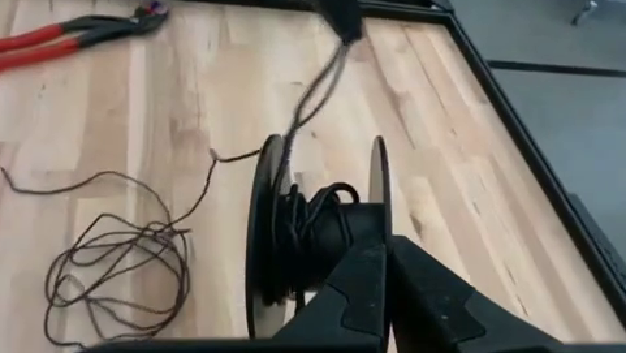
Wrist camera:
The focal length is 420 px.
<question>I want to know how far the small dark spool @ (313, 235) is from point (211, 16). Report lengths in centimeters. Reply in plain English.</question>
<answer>Straight-line distance, the small dark spool @ (313, 235) to point (211, 16): 59.4 cm.</answer>
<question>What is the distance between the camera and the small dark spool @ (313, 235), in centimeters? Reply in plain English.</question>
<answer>The small dark spool @ (313, 235) is at a depth of 12.8 cm.</answer>
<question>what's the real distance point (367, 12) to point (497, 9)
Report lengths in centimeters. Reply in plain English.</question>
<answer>A string stretched from point (367, 12) to point (497, 9) would measure 220.7 cm.</answer>
